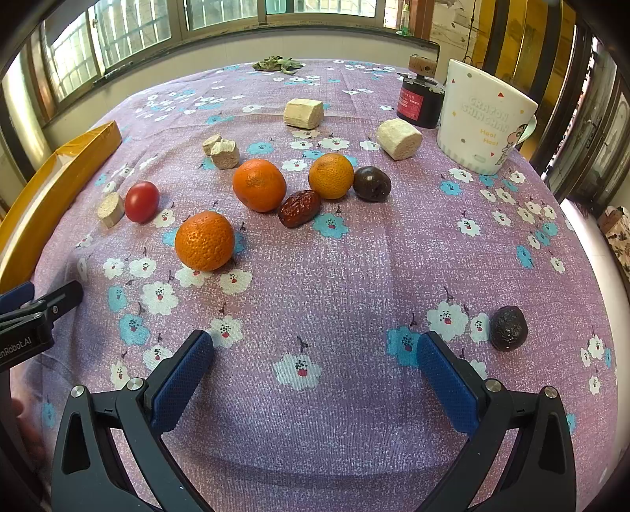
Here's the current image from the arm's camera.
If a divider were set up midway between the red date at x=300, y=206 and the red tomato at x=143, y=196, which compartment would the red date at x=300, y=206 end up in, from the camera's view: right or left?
right
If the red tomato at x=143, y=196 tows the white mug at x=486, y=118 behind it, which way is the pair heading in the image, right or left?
left
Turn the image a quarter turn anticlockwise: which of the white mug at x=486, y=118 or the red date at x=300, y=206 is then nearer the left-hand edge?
the white mug
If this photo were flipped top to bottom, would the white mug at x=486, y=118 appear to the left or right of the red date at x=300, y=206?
right
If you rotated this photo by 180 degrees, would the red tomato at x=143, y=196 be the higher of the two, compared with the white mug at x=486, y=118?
yes
